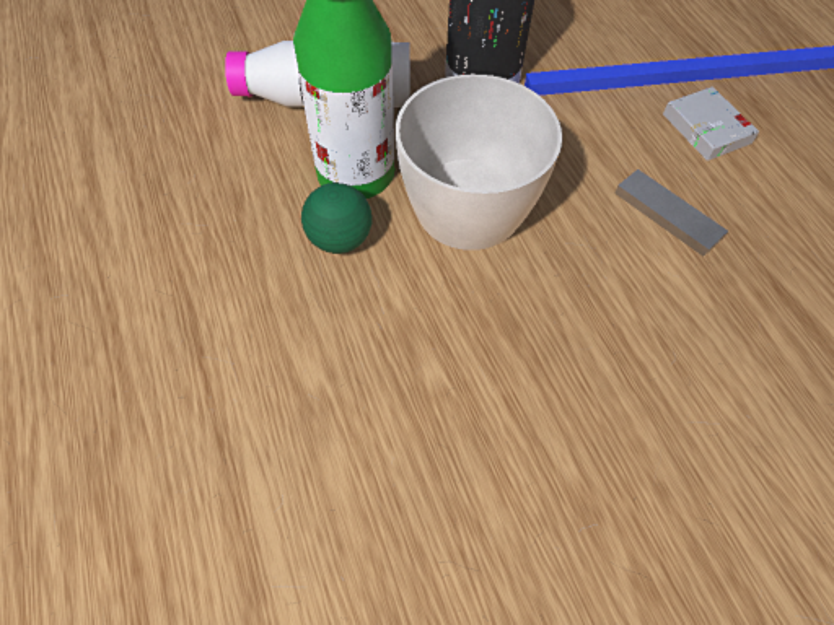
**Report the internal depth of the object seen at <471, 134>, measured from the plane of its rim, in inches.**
approx. 2.3 in

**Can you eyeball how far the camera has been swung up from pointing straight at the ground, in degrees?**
approx. 31 degrees

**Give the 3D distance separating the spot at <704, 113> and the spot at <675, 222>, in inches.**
approx. 4.0 in

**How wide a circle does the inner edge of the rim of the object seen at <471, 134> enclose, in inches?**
approx. 3.5 in

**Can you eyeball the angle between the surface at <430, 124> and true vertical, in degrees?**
approx. 9 degrees

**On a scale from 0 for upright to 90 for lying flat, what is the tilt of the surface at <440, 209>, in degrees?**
approx. 8 degrees

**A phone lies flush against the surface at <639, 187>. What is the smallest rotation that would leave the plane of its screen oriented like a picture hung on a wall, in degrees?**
approx. 89 degrees

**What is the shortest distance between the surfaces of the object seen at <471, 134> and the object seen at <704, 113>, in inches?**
approx. 5.1 in

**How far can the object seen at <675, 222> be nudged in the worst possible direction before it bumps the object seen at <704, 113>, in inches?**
approx. 1.9 in

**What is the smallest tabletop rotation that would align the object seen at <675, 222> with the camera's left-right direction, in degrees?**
approx. 47 degrees

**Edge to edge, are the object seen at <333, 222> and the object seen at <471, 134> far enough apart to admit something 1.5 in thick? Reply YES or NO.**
NO

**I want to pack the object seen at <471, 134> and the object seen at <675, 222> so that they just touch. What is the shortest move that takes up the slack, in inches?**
approx. 2.4 in

